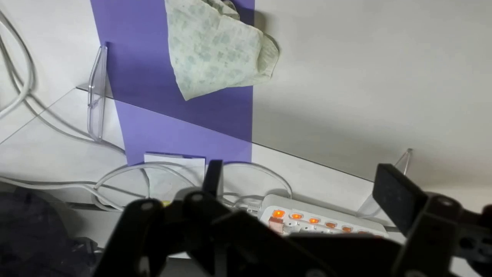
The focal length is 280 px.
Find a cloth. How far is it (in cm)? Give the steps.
Pixel: (215, 50)
Endpoints: (169, 52), (261, 30)
Apparent span = √((261 − 169)² + (52 − 30)²) = 95 px
Physical span ≈ 14.9 cm
Depth = focal length × physical span / apparent span = 280 × 14.9 / 95 = 43.9 cm
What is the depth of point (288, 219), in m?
0.617
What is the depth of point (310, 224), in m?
0.628
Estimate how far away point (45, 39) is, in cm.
46.9
